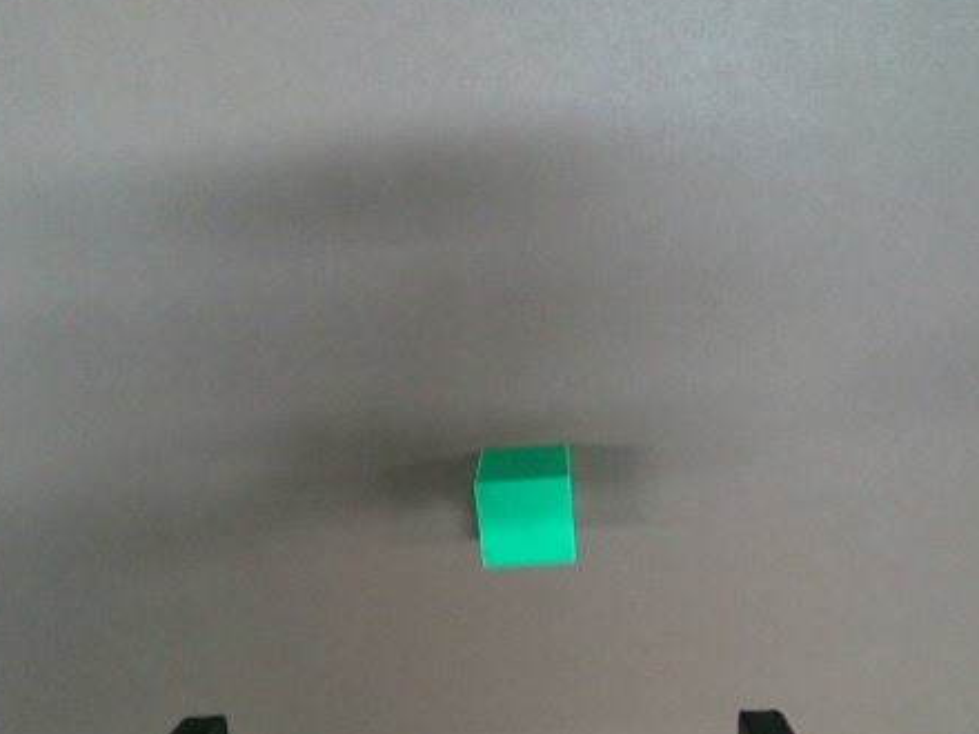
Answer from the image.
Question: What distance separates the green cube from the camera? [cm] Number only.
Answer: 31.9

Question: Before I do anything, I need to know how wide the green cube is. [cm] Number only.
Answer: 3.6

